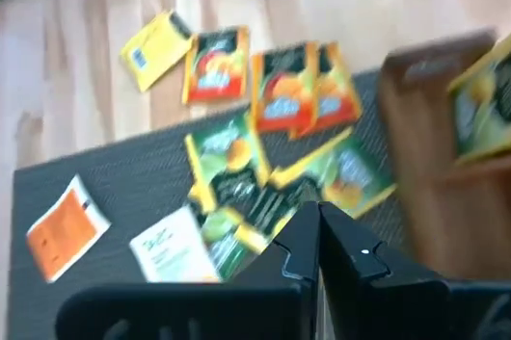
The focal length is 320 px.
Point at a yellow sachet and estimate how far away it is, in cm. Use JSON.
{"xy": [156, 47], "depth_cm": 33.0}
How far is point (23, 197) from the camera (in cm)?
32.7
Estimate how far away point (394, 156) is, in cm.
25.1
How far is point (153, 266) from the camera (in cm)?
27.4
